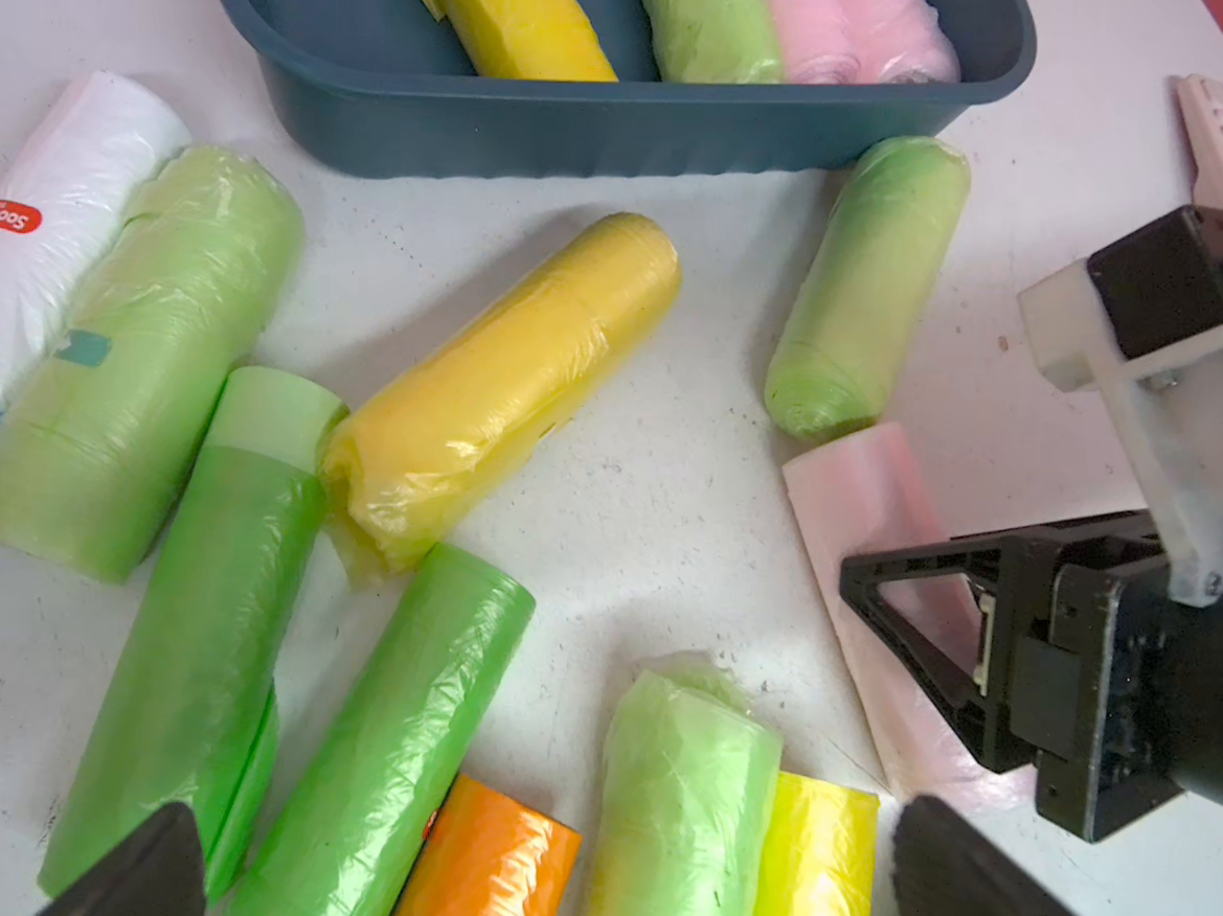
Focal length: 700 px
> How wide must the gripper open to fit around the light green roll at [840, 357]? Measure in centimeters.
4.8
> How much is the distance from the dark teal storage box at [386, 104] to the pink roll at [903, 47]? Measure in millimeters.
258
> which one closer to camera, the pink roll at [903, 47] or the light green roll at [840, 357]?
light green roll
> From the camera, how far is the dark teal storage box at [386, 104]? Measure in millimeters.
240
